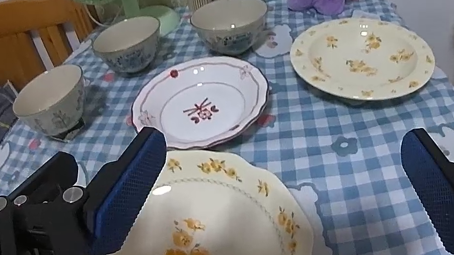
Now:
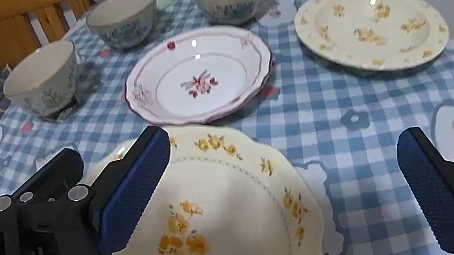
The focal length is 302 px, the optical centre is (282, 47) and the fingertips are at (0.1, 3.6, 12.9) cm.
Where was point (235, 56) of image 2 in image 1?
[234, 85]
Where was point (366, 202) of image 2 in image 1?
[353, 221]
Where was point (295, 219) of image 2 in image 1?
[288, 234]
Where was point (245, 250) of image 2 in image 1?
out of view
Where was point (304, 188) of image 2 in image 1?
[297, 207]
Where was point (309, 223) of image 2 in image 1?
[300, 237]
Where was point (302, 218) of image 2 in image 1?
[294, 233]
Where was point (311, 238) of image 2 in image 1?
[302, 251]
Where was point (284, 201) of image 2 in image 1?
[278, 219]
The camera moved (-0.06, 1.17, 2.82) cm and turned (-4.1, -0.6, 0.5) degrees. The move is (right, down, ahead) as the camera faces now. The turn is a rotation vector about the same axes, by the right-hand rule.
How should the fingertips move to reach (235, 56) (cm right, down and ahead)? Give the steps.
In image 1: (234, 85)
Lens distortion: small
Corrected for the turn = (234, 85) rotated by (4.1, 0.6, -0.5) degrees = (238, 64)
Disparity in y = 64 - 56 = 8 px, too small to triangulate
Estimated depth: about 38.2 cm
Right of the camera: about -6.1 cm
Down from the camera: about 1.2 cm
From the fingertips = (right, down, depth) - fingertips = (-6.1, 1.2, 38.2) - (0.1, 3.6, 12.9) = (-6.2, -2.4, 25.3) cm
Between the fingers? no
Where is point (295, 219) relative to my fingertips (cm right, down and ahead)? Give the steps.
In image 1: (288, 234)
Lens distortion: too large to triangulate
Estimated depth: about 19.0 cm
Right of the camera: about 0.9 cm
Down from the camera: about 12.3 cm
From the fingertips = (right, down, depth) - fingertips = (0.9, 12.3, 19.0) - (0.1, 3.6, 12.9) = (0.8, 8.7, 6.1) cm
Between the fingers? no
